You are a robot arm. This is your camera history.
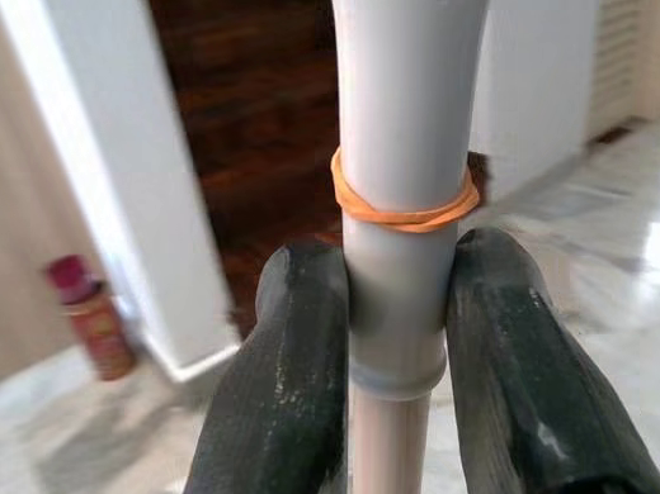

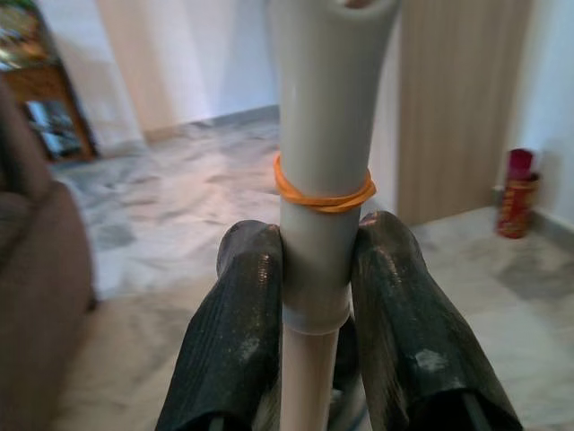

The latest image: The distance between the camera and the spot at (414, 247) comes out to eight centimetres.
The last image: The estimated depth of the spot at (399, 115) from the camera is one hundred fifteen centimetres.
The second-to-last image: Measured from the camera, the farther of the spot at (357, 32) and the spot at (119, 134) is the spot at (119, 134).
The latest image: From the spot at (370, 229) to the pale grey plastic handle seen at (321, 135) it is three centimetres.
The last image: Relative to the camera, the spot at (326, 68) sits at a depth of six centimetres.
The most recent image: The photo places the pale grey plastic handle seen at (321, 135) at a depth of seven centimetres.
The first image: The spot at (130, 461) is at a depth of one hundred one centimetres.
